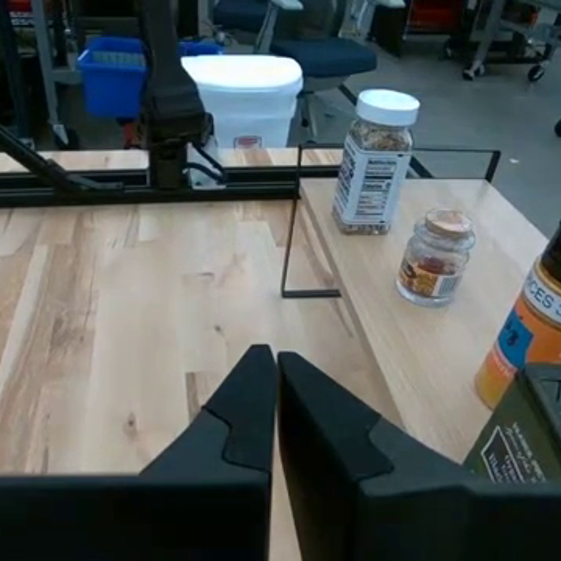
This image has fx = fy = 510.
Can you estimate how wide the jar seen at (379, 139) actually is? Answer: 5.0 cm
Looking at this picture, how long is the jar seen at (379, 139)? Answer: 11.1 cm
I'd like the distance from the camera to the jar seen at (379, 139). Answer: 37.4 cm
